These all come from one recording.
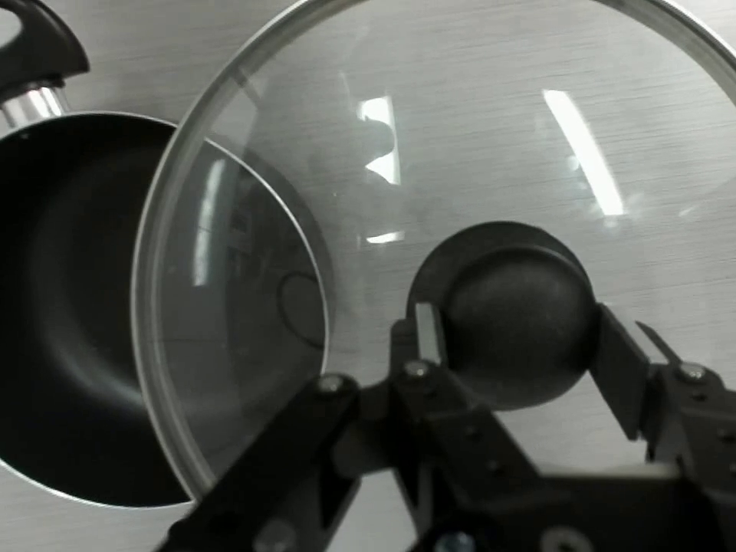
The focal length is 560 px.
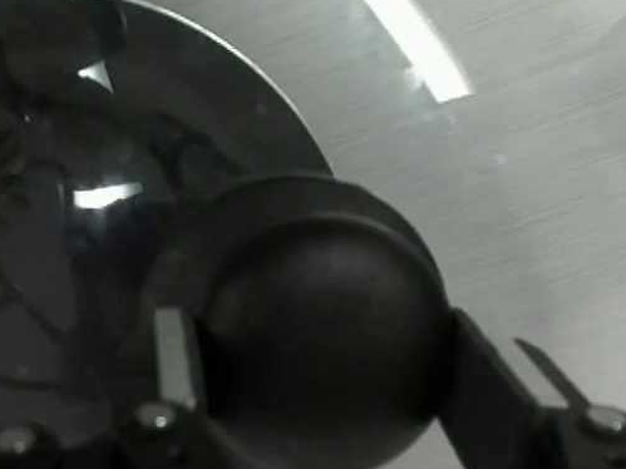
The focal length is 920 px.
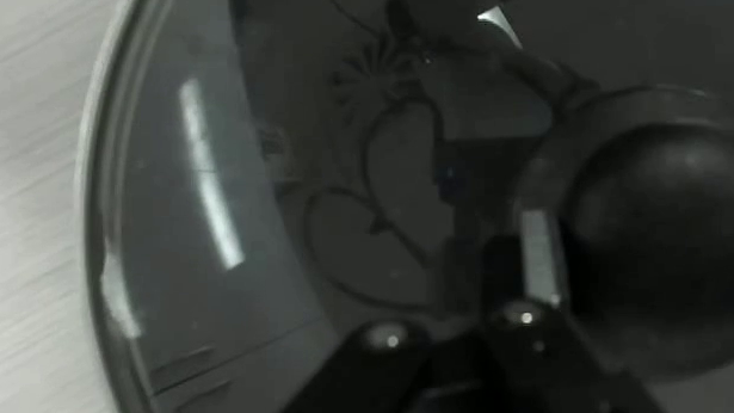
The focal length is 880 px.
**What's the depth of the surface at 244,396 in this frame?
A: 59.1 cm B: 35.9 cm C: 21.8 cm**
C: 21.8 cm

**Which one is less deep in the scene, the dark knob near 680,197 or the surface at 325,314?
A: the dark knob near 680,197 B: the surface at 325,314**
A: the dark knob near 680,197

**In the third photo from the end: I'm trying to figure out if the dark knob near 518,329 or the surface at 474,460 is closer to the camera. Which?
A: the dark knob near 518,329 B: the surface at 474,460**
B: the surface at 474,460

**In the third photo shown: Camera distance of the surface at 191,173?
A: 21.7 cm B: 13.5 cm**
A: 21.7 cm

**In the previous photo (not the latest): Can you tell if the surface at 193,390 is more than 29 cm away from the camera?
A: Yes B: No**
B: No

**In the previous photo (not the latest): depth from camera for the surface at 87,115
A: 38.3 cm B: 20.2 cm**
B: 20.2 cm

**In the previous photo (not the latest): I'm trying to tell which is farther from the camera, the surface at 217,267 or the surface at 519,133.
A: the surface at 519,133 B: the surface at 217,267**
A: the surface at 519,133

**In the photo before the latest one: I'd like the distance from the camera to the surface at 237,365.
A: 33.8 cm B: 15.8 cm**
B: 15.8 cm

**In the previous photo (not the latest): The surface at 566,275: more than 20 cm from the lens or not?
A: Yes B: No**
A: Yes

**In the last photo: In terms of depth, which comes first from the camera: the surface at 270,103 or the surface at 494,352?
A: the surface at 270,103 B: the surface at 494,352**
B: the surface at 494,352

